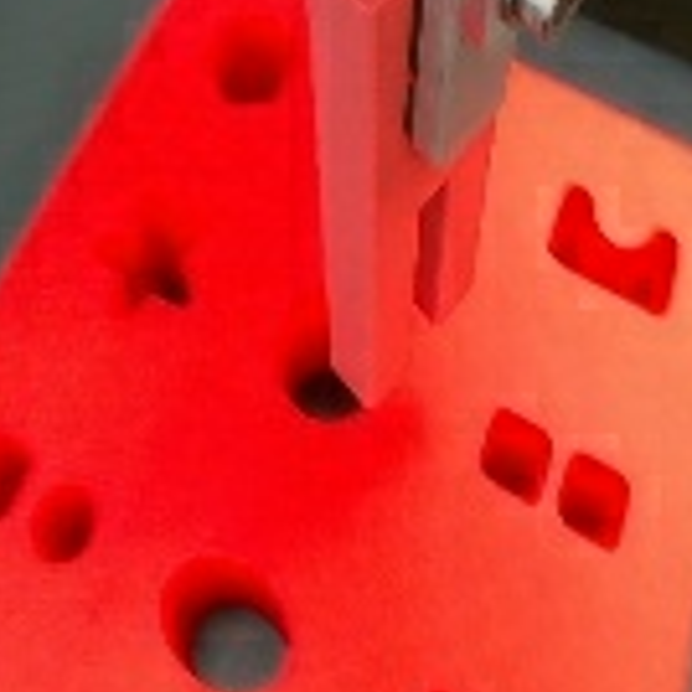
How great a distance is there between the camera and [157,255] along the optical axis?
0.955ft

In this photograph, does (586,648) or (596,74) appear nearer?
(586,648)

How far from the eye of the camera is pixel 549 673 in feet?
0.756

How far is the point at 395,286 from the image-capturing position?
0.551 feet

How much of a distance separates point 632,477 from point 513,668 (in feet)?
0.189

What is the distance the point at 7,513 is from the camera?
10.44 inches

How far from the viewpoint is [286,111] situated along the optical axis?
289mm

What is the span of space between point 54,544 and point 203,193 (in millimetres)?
97

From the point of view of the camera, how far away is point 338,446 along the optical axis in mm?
250

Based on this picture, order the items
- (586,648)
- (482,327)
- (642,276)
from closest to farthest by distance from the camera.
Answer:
(586,648), (482,327), (642,276)

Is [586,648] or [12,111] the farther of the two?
[12,111]

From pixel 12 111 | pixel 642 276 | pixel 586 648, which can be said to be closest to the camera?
pixel 586 648

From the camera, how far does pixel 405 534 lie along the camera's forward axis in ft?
0.793

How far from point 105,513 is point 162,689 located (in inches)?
1.63

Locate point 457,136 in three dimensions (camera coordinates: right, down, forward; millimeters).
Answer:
(20, -28, 141)

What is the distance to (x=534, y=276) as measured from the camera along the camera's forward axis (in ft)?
0.885

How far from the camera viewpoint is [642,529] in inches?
9.59

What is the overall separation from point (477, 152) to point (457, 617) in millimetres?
111

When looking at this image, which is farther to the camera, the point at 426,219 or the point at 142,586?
the point at 142,586

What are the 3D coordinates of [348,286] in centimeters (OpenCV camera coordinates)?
(0.1, -0.9, 16.8)

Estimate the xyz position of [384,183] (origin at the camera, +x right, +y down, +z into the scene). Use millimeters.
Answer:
(7, -22, 143)

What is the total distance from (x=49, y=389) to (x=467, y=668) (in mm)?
140

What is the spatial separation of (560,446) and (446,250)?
89 mm
